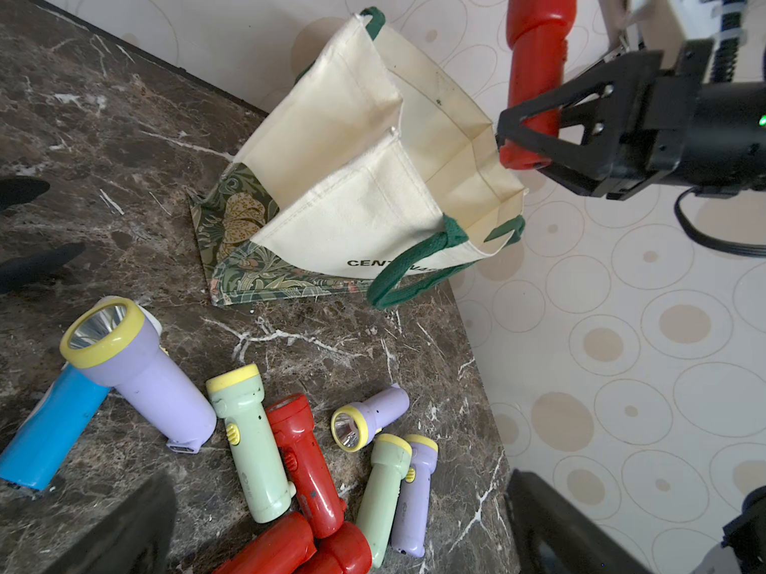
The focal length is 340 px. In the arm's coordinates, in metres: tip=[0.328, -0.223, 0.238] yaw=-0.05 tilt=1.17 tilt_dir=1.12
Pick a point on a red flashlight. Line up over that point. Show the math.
Red flashlight: at (536, 63)
Going straight down, the gripper lands at: (121, 510)
Error right in the picture: about 0.114 m
Error up in the picture: about 0.255 m
Picture right, in the arm's axes = (cos(yaw), sin(yaw)) = (cos(-0.05), sin(-0.05)) = (0.999, -0.050)
Picture up, in the arm's axes = (-sin(yaw), cos(yaw)) = (0.050, 0.999)
Move = error right * picture right + error up * picture up = 0.114 * (0.999, -0.050) + 0.255 * (0.050, 0.999) = (0.127, 0.249) m
Goal = tip + move = (0.328, -0.223) + (0.127, 0.249) = (0.455, 0.026) m
Length of the move = sqrt(0.127^2 + 0.249^2) = 0.280 m
Lined up before the move (within 0.02 m)? 0.280 >= 0.02, so no
